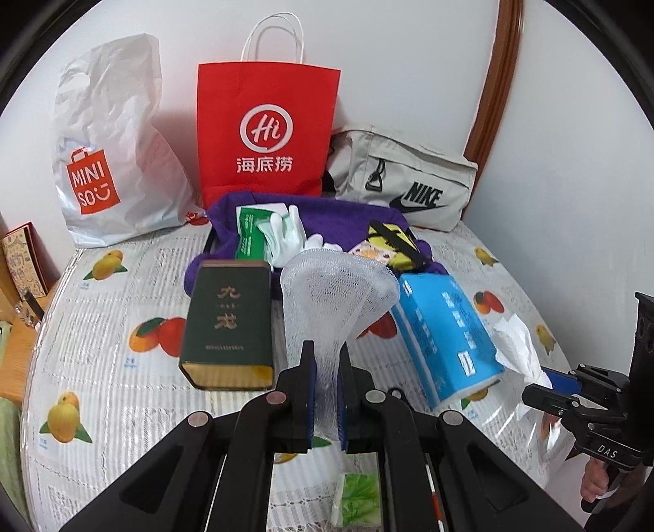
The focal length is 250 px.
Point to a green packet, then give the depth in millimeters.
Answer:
(249, 233), 331 millimeters

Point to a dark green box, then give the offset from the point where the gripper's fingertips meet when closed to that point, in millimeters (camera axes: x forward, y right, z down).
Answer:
(227,323), offset (68, -80, -2)

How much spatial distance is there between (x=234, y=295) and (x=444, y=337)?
21.3cm

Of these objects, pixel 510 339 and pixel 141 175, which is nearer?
pixel 510 339

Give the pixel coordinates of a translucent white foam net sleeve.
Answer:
[335, 295]

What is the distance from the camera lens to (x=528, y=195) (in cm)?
48.0

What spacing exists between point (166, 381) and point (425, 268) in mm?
358

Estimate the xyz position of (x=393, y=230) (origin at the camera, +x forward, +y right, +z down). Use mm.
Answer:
(409, 120, -91)

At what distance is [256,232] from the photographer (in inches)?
12.96

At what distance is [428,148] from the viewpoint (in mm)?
435

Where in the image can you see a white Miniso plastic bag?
(110,152)

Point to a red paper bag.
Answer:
(266, 131)

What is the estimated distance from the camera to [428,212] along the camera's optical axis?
18.91 inches

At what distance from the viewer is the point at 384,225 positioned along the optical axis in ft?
1.378

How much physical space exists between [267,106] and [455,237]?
1.572ft

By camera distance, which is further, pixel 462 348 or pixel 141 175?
pixel 141 175

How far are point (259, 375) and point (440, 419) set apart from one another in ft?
0.538

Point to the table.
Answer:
(102, 327)

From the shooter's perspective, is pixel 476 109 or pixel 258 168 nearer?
pixel 258 168

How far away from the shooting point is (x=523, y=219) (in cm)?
51.1

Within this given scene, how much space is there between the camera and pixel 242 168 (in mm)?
381

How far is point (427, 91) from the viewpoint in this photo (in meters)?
0.453

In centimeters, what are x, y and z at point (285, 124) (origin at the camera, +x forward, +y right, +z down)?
(34.4, -6.0, -25.8)
